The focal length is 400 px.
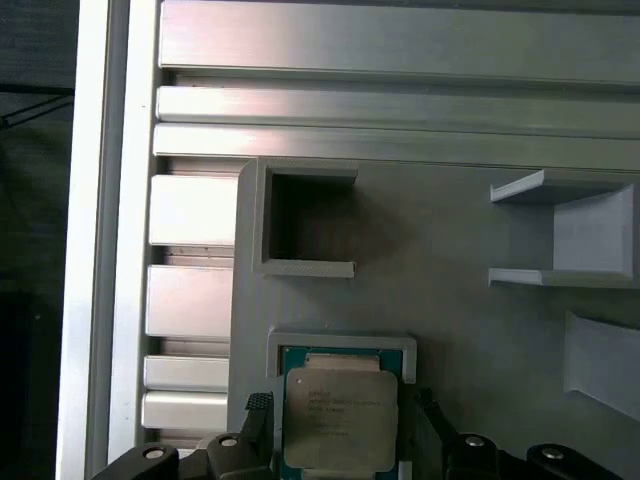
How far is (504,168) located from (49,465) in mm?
1278

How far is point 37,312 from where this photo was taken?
3.326 ft

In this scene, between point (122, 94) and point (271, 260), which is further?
point (122, 94)

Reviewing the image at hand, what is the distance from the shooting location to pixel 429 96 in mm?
175

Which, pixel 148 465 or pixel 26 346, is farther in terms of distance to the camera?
pixel 26 346

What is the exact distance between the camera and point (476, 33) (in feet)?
0.57

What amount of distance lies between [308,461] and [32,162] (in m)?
1.20

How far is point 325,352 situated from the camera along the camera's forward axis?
0.504ft

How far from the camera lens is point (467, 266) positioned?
16.6cm

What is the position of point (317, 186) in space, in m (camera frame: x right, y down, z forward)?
(0.000, -0.023, 0.156)

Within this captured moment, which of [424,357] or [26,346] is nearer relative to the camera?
[424,357]

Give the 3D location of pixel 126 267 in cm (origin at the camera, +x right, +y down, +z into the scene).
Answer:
(-8.4, 1.0, 17.4)

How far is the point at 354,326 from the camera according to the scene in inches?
6.50

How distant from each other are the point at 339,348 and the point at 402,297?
0.03 m

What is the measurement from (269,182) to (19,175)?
119.9 centimetres

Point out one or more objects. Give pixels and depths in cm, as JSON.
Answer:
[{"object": "cpu", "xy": [339, 418], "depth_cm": 14.9}, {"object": "grey fixture", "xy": [450, 301], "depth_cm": 16.6}]

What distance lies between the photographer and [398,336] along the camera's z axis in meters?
0.16

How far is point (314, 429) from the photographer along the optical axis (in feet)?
0.49
